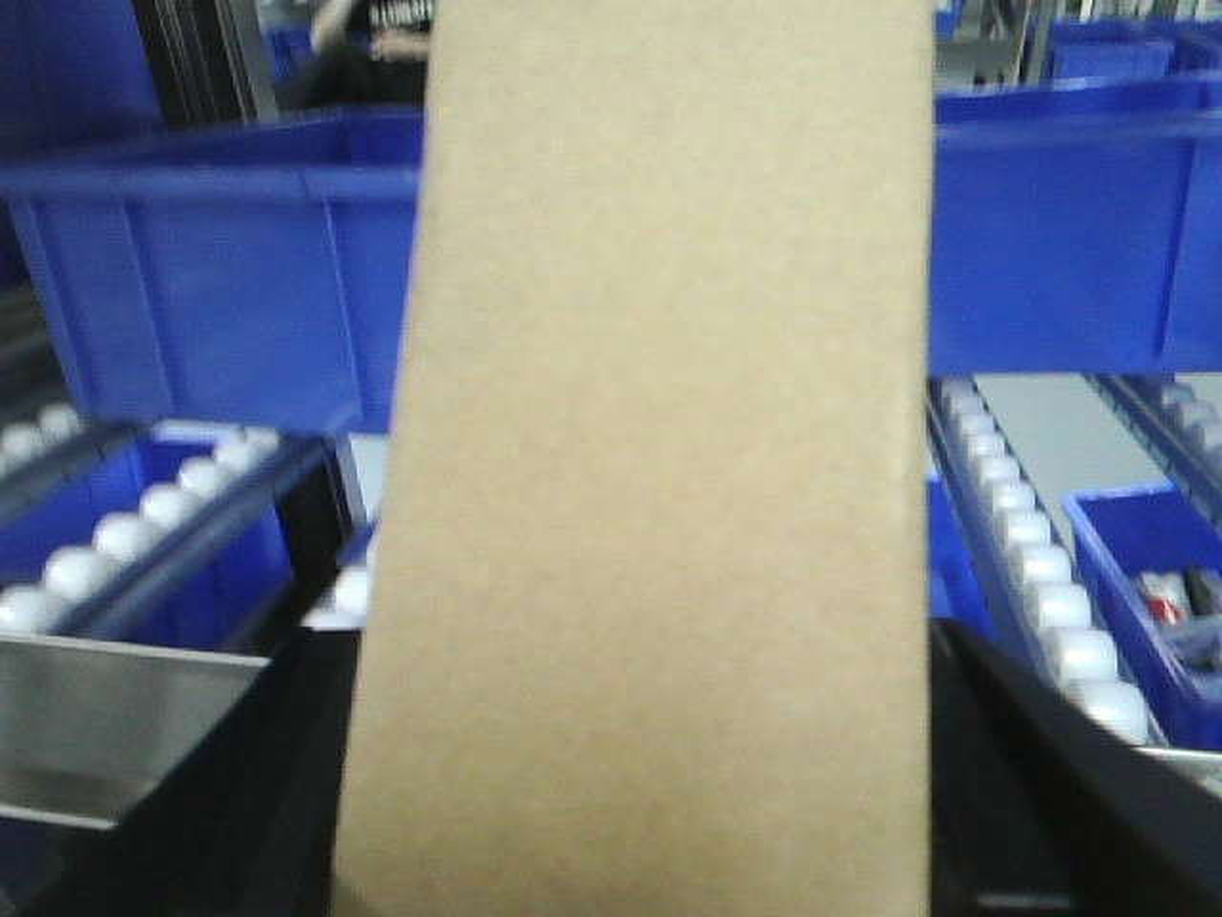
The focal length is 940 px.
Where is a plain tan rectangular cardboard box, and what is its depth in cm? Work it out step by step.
Position in the image: (650, 480)
Edge pixels: (392, 457), (925, 460)
Apparent span = √((925 - 392)² + (460 - 457)²) = 533 px
Actual span ≈ 4.6 cm
Depth = focal length × actual span / apparent span = 940 × 4.6 / 533 = 8.1 cm
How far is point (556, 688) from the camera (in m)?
0.078
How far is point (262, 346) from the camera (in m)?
0.597
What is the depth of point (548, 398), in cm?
8.2
